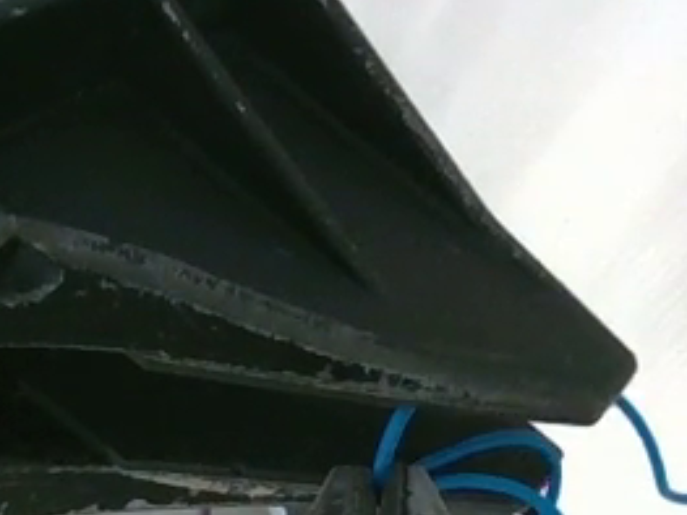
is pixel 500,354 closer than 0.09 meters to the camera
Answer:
No
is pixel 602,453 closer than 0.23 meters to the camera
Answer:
No
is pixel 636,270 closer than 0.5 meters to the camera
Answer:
Yes
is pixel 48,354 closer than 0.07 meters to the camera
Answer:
No
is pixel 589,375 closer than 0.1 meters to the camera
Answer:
No
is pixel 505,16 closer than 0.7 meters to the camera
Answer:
Yes
